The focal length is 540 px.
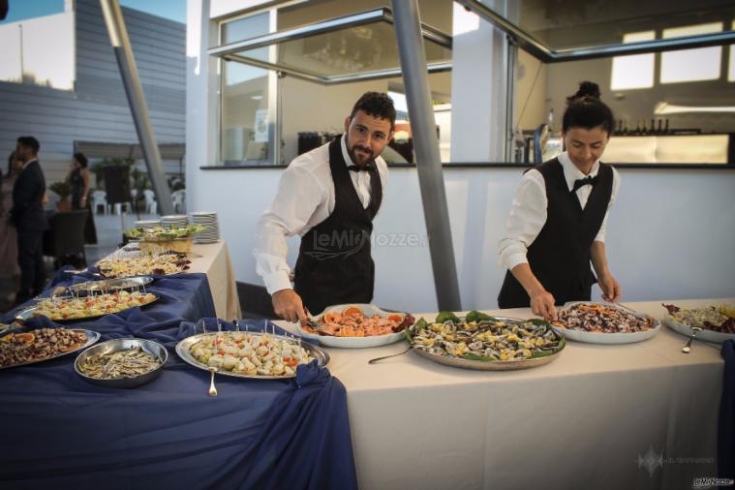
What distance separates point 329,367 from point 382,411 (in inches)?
7.9

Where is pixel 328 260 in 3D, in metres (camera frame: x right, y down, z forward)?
(-0.18, 0.07, 2.46)

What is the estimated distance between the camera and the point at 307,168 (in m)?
2.21

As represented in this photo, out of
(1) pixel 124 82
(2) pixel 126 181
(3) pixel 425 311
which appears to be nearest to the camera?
(3) pixel 425 311

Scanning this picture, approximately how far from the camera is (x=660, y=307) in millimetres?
2256

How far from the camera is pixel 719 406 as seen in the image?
1.53 m

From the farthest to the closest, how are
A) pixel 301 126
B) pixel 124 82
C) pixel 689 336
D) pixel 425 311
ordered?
pixel 301 126, pixel 124 82, pixel 425 311, pixel 689 336

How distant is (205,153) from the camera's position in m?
6.17

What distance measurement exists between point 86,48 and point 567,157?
12.9m

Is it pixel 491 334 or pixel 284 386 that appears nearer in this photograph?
pixel 284 386

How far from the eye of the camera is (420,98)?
10.8ft

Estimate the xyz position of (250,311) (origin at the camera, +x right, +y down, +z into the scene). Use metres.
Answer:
(-1.20, 0.68, 5.57)

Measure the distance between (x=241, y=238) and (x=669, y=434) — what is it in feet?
15.5

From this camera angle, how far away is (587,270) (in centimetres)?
241

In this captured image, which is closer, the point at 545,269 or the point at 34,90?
the point at 545,269

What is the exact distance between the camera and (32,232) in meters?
5.49

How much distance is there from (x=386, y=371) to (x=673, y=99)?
7.78m

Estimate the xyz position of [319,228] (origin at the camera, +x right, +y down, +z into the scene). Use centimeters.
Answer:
(-21, -7, 236)

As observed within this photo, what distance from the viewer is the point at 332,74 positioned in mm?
7262

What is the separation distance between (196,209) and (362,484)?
5.40 meters

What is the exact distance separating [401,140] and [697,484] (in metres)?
4.27

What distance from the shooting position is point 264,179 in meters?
5.44

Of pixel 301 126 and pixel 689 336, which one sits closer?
pixel 689 336
